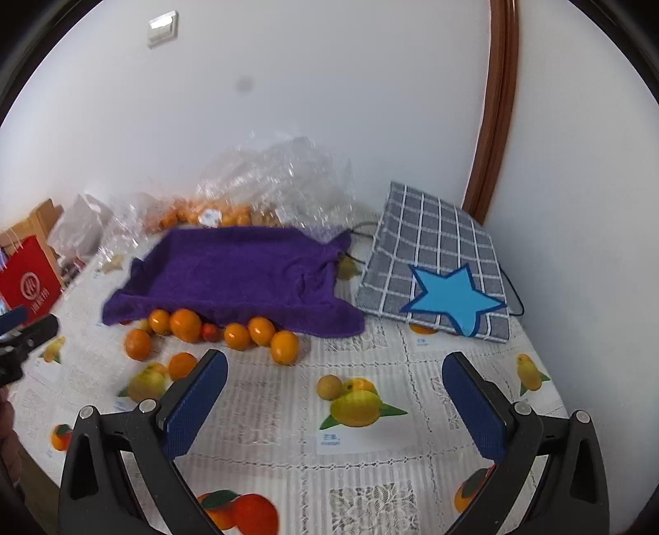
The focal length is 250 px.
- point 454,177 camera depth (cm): 57.1
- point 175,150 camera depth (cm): 49.3
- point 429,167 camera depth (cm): 55.9
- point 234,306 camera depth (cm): 29.2
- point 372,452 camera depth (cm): 19.7
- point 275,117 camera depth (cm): 47.5
